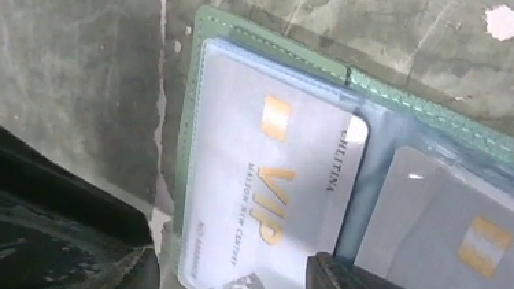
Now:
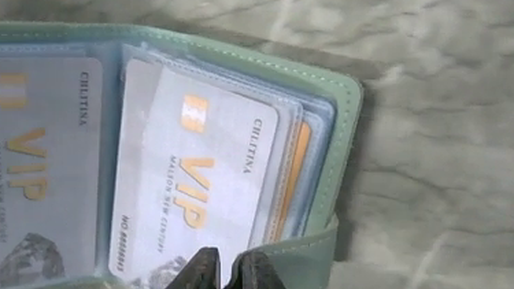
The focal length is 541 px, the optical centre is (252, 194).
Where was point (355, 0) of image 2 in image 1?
out of view
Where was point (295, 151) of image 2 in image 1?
out of view
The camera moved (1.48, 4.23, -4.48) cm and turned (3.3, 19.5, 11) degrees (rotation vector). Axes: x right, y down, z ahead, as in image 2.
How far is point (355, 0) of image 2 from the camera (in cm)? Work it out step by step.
Match in image 1: out of view, so can't triangulate
Depth ≈ 15.2 cm
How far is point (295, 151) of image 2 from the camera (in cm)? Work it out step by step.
Match in image 1: out of view, so can't triangulate
Depth ≈ 15.9 cm
